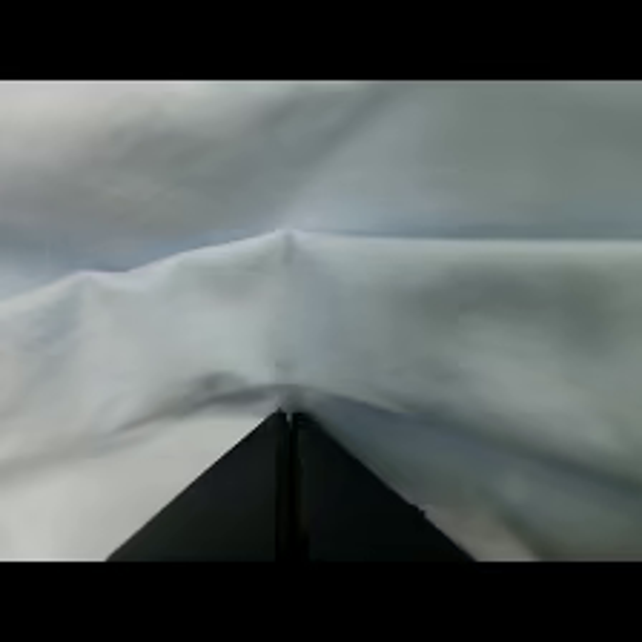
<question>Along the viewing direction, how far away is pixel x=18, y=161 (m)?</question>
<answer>0.159 meters</answer>
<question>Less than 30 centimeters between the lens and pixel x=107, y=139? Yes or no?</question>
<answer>yes</answer>
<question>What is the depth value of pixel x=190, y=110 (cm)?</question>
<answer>16.3 centimeters</answer>
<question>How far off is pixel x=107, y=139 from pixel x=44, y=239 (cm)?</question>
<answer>2.9 centimeters</answer>
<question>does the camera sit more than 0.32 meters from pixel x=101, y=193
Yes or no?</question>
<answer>no</answer>
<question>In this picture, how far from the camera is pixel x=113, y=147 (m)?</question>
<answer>0.166 meters</answer>
